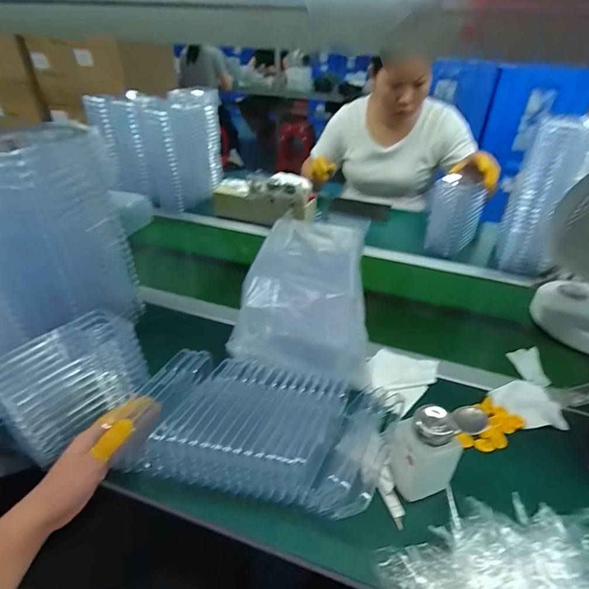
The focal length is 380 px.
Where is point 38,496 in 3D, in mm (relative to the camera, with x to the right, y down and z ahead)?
(-242, 192, 364)

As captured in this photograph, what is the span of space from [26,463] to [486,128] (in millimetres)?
2371

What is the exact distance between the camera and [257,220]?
103.5cm

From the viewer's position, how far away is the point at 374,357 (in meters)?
0.599

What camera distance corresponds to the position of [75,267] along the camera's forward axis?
51.1 centimetres

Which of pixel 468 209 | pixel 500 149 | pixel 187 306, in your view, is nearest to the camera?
pixel 187 306

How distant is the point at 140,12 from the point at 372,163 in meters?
0.878

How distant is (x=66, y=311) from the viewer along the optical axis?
1.687 ft

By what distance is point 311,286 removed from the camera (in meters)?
0.507

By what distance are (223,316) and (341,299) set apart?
27.7 centimetres

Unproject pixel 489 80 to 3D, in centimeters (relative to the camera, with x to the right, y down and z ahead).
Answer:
(98.3, -107.6, 188.4)

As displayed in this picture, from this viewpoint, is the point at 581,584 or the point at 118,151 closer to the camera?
the point at 581,584

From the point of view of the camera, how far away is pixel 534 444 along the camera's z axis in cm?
47.2

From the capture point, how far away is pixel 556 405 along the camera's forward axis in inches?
20.20

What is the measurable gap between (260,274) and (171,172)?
2.685 ft

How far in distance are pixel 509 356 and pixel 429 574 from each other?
0.402m

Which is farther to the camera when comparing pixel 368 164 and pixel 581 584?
pixel 368 164

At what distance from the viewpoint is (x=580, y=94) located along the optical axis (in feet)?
5.550

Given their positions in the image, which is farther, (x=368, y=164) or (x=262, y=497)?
(x=368, y=164)

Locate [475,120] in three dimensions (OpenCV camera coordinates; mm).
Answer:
(995, -953, 2054)

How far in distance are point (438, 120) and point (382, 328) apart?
2.198 ft

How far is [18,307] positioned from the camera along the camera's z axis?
1.577 ft

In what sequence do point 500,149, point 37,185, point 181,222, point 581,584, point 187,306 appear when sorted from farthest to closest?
1. point 500,149
2. point 181,222
3. point 187,306
4. point 37,185
5. point 581,584
